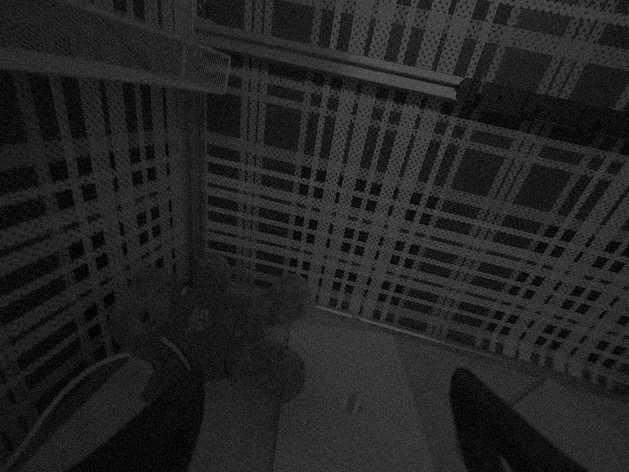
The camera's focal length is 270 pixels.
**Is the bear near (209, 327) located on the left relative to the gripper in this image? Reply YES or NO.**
YES

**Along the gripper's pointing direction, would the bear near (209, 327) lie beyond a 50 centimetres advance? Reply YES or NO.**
NO

